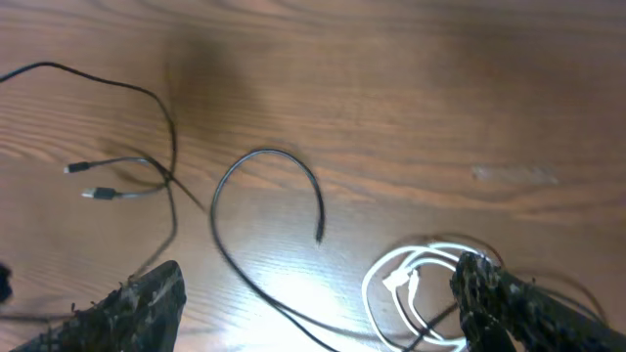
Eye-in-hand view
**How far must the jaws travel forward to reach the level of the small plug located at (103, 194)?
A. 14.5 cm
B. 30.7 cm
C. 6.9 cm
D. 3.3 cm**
B

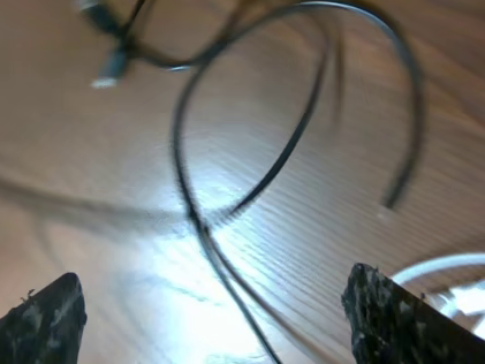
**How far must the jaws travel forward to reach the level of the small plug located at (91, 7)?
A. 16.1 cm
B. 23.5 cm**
B

